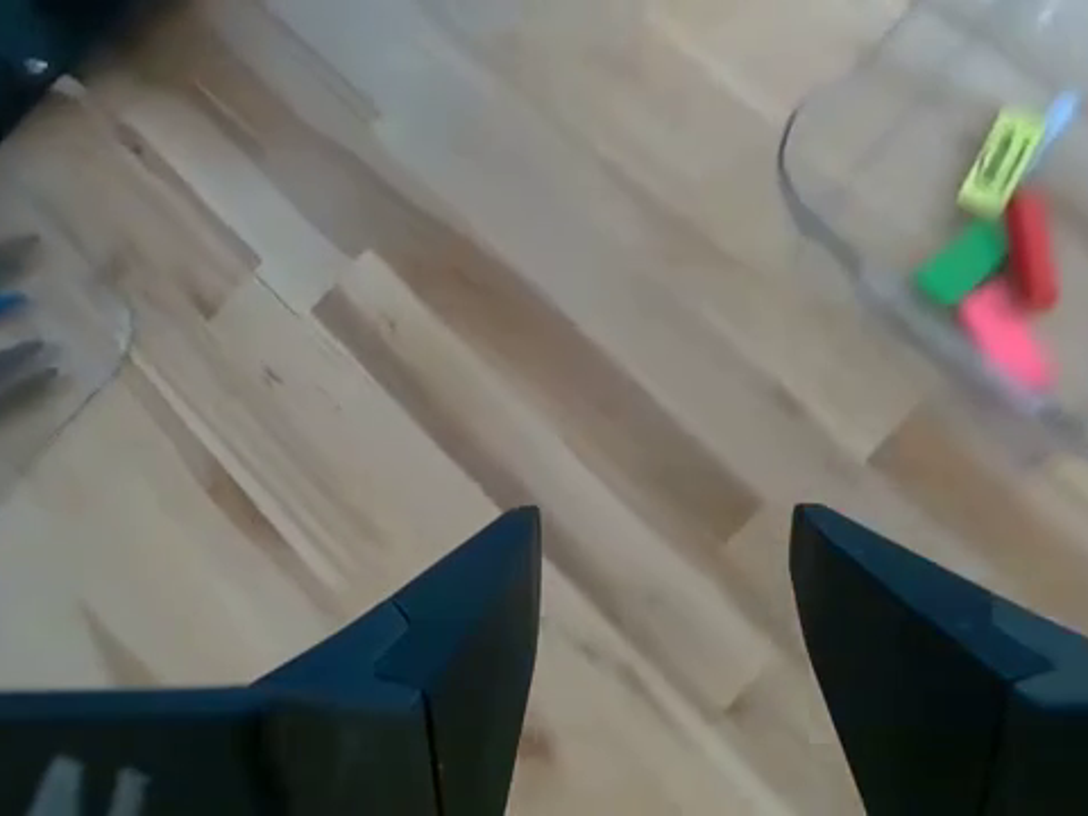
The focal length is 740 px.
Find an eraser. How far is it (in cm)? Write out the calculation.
Location: (993, 250)
Edge pixels: (927, 295), (1005, 229)
Apparent size = √((1005 - 927)² + (295 - 229)²) = 102 px
Actual size ≈ 4.4 cm
Depth = focal length · actual size / apparent size = 740 · 4.4 / 102 = 31.9 cm
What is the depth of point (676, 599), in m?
0.333
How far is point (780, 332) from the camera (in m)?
0.342
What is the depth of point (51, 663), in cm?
37.7
